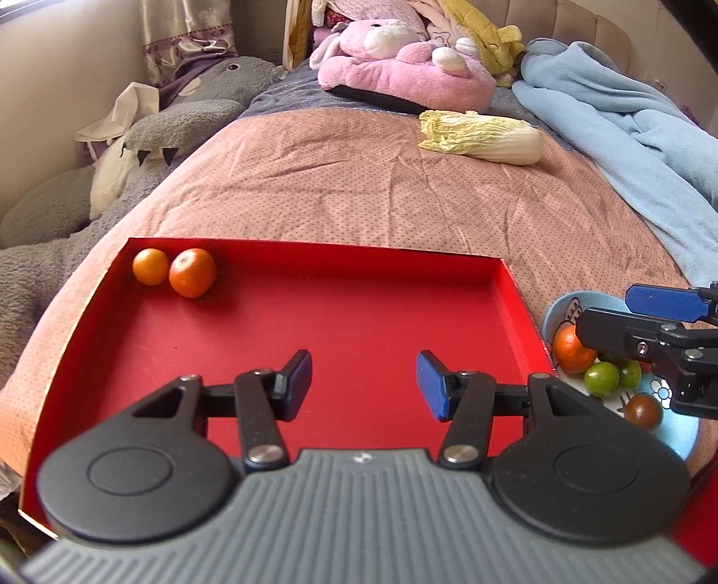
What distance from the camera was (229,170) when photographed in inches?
14.93

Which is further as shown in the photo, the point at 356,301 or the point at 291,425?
the point at 356,301

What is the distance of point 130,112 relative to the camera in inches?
32.10

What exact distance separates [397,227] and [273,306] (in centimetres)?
15.8

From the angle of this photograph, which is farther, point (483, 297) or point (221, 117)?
point (221, 117)

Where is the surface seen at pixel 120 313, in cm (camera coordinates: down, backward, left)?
(3.0, -21.6, 19.6)

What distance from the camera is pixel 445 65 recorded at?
502mm

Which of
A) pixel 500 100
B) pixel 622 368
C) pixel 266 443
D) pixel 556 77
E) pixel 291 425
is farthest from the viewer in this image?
pixel 500 100

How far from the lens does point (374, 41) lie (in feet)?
1.816

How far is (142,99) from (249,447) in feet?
4.137

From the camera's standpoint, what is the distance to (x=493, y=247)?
0.339 m

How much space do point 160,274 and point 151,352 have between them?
0.066 m

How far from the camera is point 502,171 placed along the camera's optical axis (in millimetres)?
458

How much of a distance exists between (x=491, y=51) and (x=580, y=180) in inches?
32.88

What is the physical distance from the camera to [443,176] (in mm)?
433

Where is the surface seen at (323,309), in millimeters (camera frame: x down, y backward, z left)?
(26, -255, 31)

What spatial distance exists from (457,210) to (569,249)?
14.8 cm

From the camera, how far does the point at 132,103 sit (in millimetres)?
808

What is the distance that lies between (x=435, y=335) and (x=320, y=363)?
9.1cm

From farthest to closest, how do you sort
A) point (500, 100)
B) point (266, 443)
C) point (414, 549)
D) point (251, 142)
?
point (500, 100)
point (251, 142)
point (266, 443)
point (414, 549)

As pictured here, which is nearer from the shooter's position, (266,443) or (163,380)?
(266,443)

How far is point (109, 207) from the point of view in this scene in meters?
0.635

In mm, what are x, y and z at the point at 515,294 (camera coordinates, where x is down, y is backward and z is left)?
(14, -254, -124)
